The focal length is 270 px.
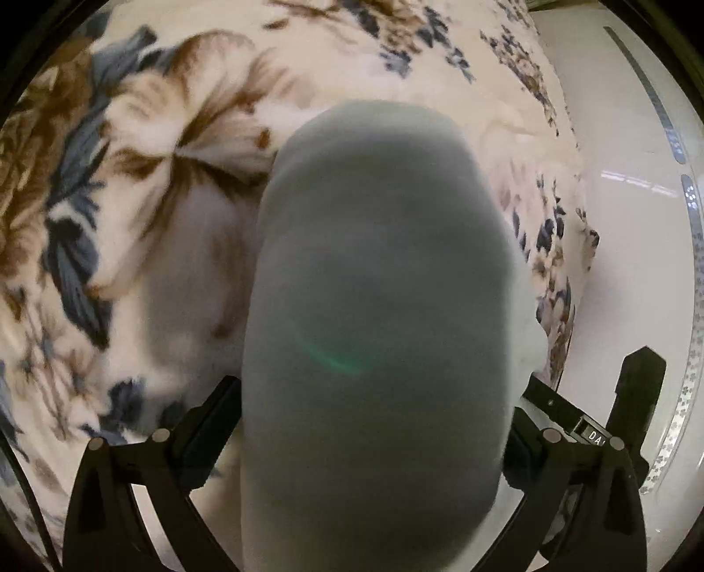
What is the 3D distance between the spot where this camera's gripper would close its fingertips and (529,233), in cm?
24.6

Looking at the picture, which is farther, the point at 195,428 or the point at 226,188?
the point at 226,188

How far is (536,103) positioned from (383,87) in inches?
13.03

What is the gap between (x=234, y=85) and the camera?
0.309 ft

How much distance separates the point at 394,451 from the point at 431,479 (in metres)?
0.014

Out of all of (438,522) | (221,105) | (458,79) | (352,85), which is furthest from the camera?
(458,79)

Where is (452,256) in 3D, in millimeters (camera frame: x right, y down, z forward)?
(28, -12, 73)

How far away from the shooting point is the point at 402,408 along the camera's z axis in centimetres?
6.3

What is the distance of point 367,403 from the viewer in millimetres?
65

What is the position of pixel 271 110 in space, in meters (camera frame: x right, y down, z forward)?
(-0.042, -0.096, 0.107)

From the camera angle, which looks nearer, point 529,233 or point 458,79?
point 458,79

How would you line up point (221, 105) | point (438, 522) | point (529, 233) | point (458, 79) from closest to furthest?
point (438, 522)
point (221, 105)
point (458, 79)
point (529, 233)

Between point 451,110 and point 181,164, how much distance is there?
20.1 centimetres

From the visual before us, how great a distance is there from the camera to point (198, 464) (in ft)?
0.207

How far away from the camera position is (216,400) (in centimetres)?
8.7

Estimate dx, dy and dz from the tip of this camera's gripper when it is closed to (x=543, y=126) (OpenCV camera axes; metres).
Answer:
(0.289, -0.296, 0.137)

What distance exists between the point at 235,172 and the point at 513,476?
0.163m

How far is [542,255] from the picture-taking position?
262 mm

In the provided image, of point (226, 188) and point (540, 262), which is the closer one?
point (226, 188)

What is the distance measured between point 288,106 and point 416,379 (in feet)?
0.461

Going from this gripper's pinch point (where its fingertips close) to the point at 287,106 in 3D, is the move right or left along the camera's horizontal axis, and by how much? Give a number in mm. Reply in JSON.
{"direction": "left", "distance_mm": 35}

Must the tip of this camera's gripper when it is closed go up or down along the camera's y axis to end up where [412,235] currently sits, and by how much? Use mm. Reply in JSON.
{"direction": "up", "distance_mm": 53}

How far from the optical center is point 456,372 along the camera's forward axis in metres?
0.064

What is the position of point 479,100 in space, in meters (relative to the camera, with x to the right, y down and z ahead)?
(0.126, -0.197, 0.191)

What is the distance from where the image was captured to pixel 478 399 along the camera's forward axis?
0.062 metres

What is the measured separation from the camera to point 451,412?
61 millimetres
